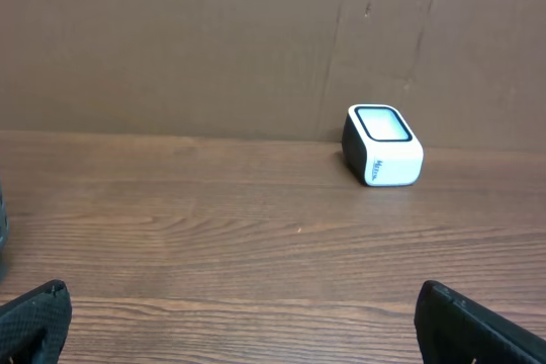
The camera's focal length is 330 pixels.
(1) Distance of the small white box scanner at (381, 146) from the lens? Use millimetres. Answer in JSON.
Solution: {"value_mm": 472}
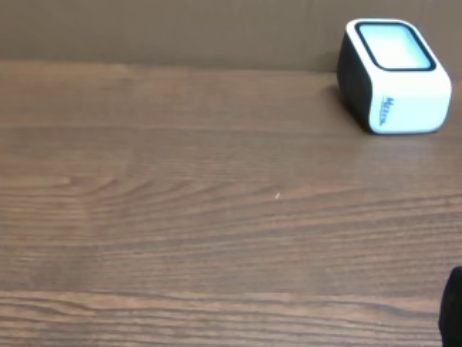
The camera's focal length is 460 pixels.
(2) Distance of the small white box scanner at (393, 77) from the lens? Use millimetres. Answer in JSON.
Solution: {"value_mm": 472}
